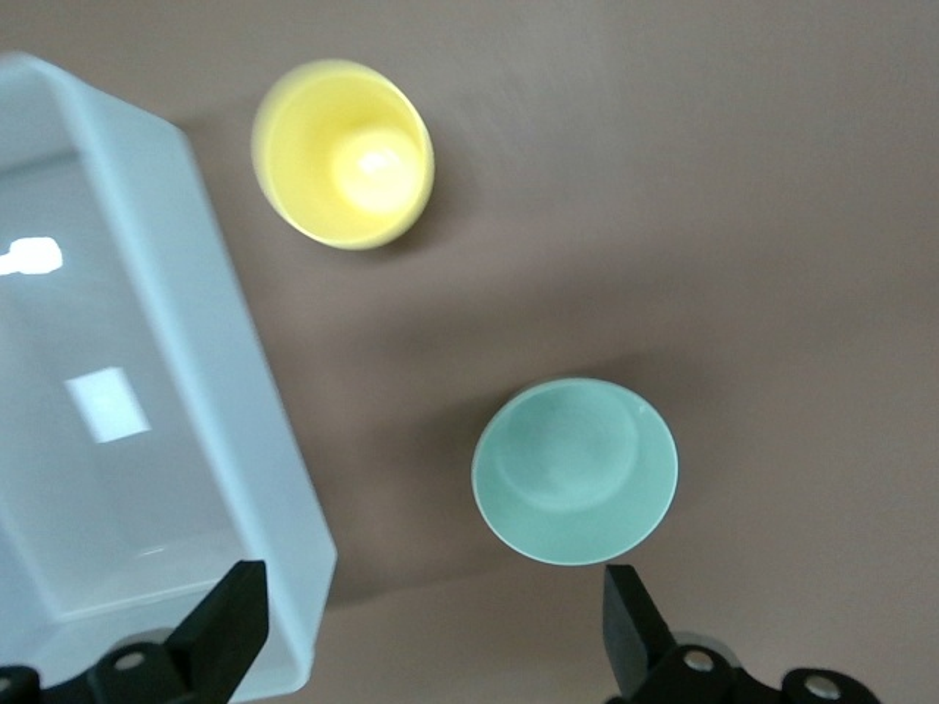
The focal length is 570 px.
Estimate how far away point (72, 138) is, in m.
0.302
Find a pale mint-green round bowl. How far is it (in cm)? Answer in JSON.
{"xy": [575, 461], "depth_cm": 38.1}
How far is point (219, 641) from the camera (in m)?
0.122
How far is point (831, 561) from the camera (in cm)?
39.8
